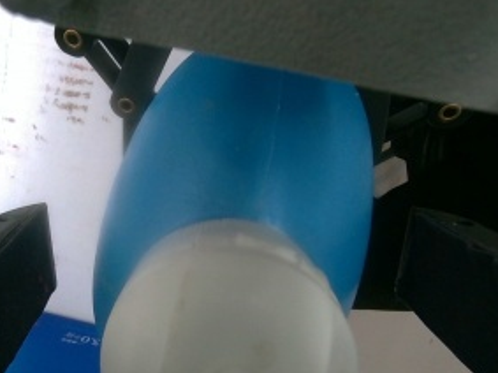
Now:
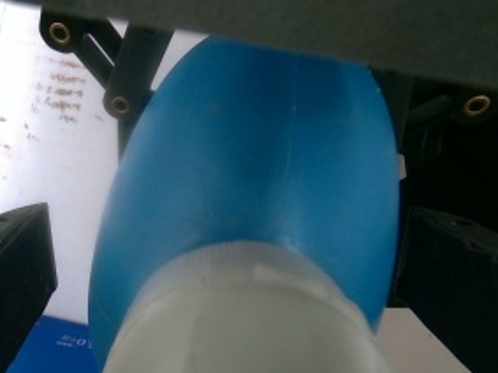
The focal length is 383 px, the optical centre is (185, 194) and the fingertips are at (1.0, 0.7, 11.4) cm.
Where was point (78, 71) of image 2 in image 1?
[85, 73]
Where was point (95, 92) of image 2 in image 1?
[102, 94]
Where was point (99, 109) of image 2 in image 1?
[106, 111]
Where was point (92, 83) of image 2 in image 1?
[99, 85]
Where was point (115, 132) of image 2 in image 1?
[120, 131]
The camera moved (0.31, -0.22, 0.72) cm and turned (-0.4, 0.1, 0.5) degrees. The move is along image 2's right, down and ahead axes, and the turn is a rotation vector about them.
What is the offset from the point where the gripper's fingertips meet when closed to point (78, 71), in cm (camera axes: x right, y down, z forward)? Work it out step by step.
Match in image 1: (85, 73)
Lens distortion: small
Corrected for the turn = (85, 73) rotated by (0.4, -0.1, -0.5) degrees = (83, 71)
Parallax in x = 83 - 78 = 5 px, too small to triangulate
Depth by eye ~ 32.4 cm
Right of the camera = (x - centre x) * depth / focal length = (78 - 185) * 32.4 / 383 = -9.1 cm
Down from the camera = (y - centre y) * depth / focal length = (71 - 194) * 32.4 / 383 = -10.4 cm
Offset = (right, down, depth) - fingertips = (-9.1, -10.4, 32.4) - (1.0, 0.7, 11.4) = (-10.1, -11.1, 21.0) cm
Between the fingers? no
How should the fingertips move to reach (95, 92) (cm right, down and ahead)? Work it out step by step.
Match in image 1: (102, 94)
Lens distortion: small
Corrected for the turn = (102, 94) rotated by (0.4, -0.1, -0.5) degrees = (100, 92)
Parallax in x = 100 - 95 = 5 px, too small to triangulate
Depth by eye ~ 32.7 cm
Right of the camera = (x - centre x) * depth / focal length = (95 - 185) * 32.7 / 383 = -7.7 cm
Down from the camera = (y - centre y) * depth / focal length = (92 - 194) * 32.7 / 383 = -8.7 cm
Offset = (right, down, depth) - fingertips = (-7.7, -8.7, 32.7) - (1.0, 0.7, 11.4) = (-8.7, -9.4, 21.3) cm
Between the fingers? no
